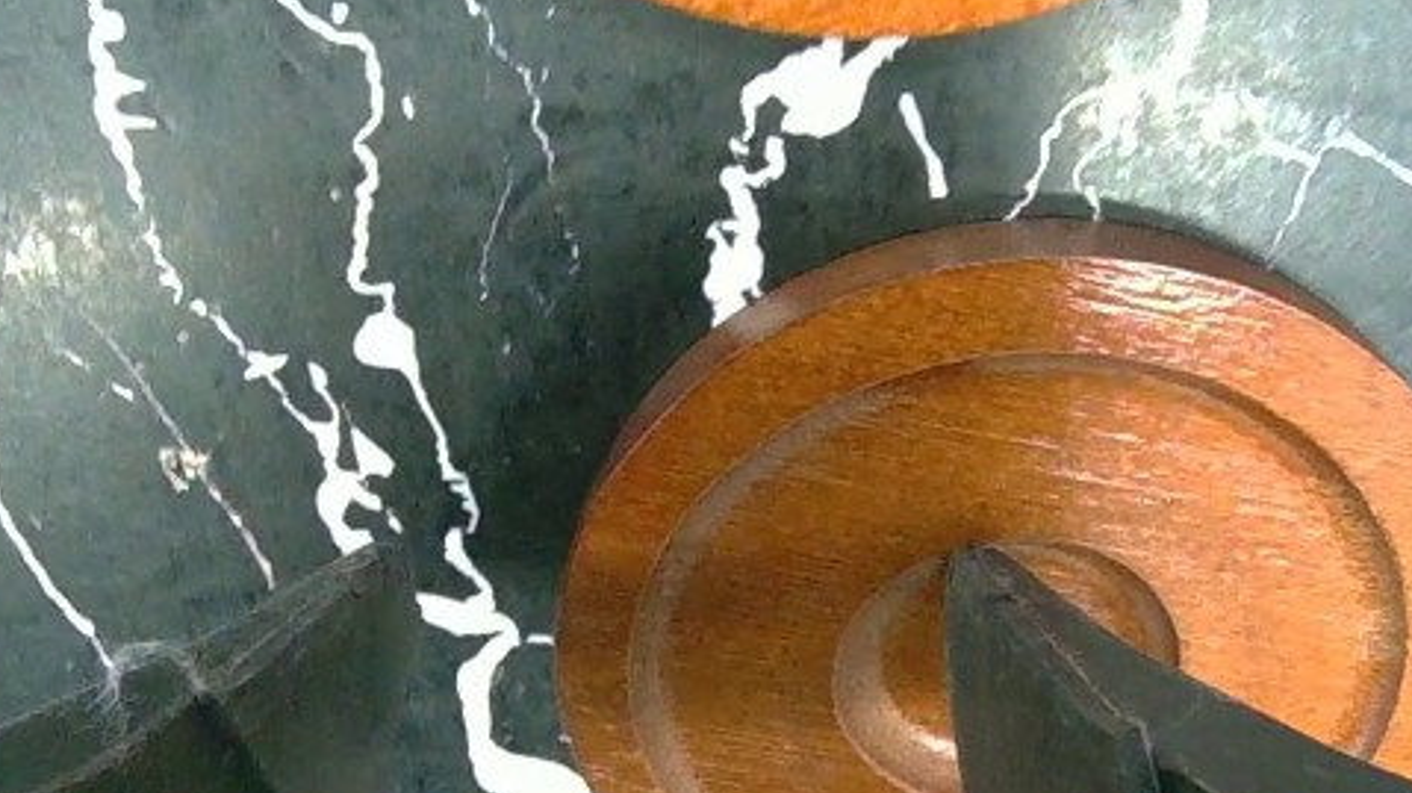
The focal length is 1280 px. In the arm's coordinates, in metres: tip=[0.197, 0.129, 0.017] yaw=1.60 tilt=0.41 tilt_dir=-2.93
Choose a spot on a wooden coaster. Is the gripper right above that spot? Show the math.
Wooden coaster: pixel (1059, 390)
Spot straight below the gripper: (669, 576)
Offset right in the picture ≈ 0.043 m
Offset up in the picture ≈ 0.025 m
Picture right, in the arm's axes = (cos(yaw), sin(yaw)) = (cos(1.60), sin(1.60)) = (-0.029, 1.000)
Picture up, in the arm's axes = (-sin(yaw), cos(yaw)) = (-1.000, -0.029)
Move = offset right * picture right + offset up * picture up = 0.043 * (-0.029, 1.000) + 0.025 * (-1.000, -0.029) = (-0.026, 0.042) m
Goal = tip + move = (0.197, 0.129) + (-0.026, 0.042) = (0.171, 0.171) m
Length of the move = sqrt((-0.026)^2 + 0.042^2) = 0.049 m
Lined up (within 0.02 m)? 0.049 >= 0.02, so no
